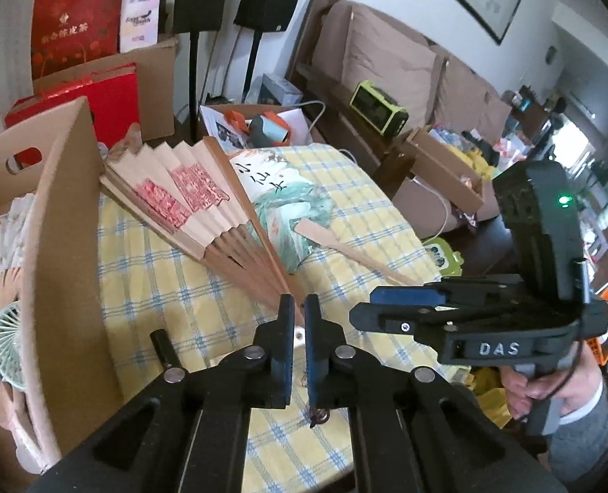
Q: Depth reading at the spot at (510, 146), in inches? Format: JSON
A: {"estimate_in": 42.1}
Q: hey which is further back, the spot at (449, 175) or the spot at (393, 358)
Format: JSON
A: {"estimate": "spot at (449, 175)"}
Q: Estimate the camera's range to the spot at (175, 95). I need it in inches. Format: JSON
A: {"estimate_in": 28.9}
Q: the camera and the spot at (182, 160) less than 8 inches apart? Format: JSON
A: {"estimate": false}
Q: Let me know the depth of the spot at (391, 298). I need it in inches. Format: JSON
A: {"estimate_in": 7.5}
